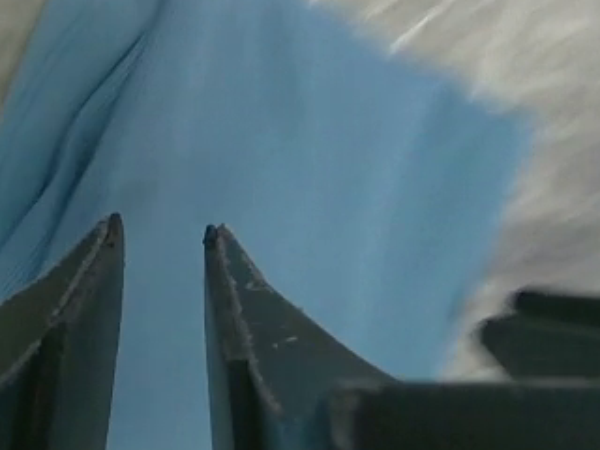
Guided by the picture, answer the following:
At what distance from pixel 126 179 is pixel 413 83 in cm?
13.7

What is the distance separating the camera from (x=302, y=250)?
294 mm

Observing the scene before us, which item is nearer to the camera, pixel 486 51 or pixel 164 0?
pixel 164 0

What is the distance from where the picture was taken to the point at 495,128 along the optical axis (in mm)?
356

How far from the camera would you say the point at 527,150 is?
377mm

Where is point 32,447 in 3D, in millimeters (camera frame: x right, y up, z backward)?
(-29, -24, -78)

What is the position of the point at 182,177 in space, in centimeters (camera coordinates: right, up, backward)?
(-4.0, 1.6, -24.9)

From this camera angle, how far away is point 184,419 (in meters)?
0.28

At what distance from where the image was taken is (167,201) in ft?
0.81

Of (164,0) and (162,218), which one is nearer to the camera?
(164,0)

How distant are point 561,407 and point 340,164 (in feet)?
0.86

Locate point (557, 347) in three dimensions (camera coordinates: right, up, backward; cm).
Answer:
(8.9, -4.2, -27.6)

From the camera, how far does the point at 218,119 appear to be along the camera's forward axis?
252 mm

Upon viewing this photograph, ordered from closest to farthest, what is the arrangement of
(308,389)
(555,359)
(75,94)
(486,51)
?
(308,389), (75,94), (555,359), (486,51)

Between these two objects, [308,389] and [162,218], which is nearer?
[308,389]

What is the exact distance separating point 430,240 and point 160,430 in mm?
148

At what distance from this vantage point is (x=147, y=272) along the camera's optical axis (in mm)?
250

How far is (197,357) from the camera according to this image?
0.901 feet

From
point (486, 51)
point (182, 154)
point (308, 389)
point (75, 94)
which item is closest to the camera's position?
point (308, 389)

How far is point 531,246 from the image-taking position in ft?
1.32

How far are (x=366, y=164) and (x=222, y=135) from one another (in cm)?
7.5

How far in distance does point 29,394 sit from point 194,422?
8.44 inches
